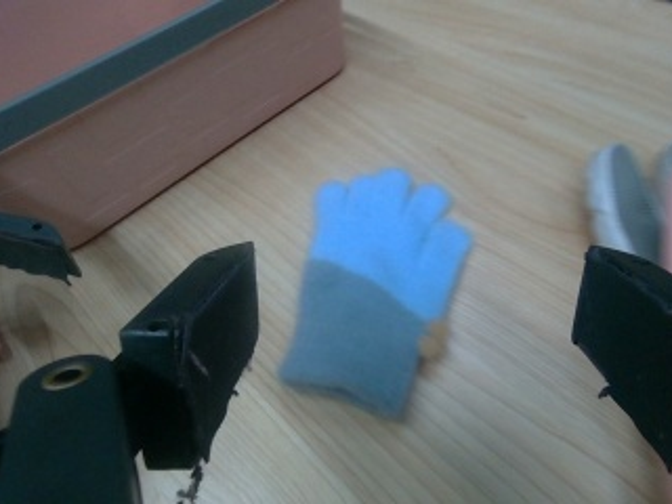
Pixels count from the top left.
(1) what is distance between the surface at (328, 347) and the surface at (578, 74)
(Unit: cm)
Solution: 26.1 cm
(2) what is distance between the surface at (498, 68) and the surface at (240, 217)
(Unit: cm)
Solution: 21.2 cm
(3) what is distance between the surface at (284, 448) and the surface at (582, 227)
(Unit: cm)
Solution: 18.1 cm
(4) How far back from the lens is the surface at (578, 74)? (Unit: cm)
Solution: 30.3 cm
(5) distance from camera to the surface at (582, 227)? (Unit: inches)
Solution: 9.0 in
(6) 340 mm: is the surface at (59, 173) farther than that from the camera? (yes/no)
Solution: no
